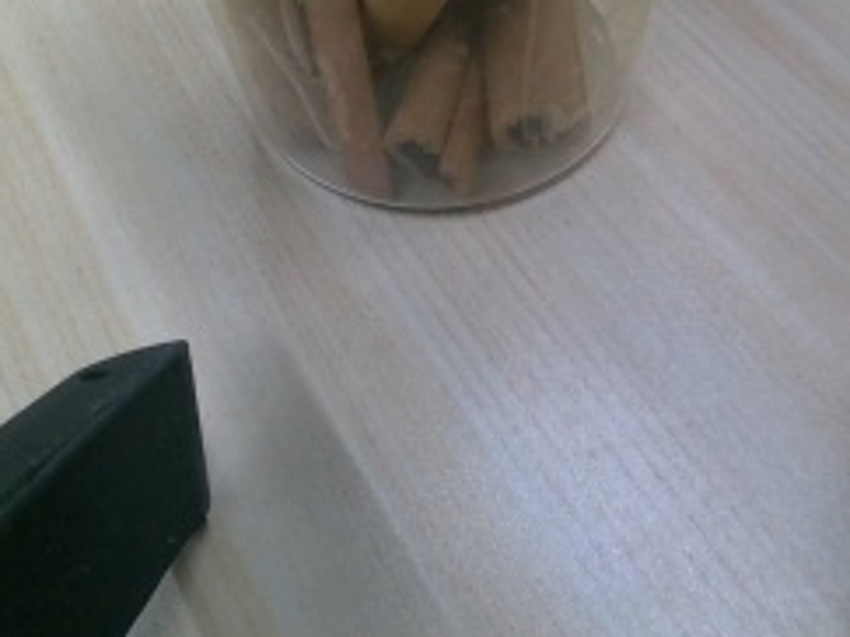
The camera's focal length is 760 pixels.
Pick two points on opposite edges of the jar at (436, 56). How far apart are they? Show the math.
Real span ≈ 5.8 cm
Opposite edges: (236, 56), (634, 56)
Span in pixels = 634 - 236 = 398 px
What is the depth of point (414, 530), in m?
0.095
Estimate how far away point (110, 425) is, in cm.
6.8
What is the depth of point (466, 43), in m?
0.096
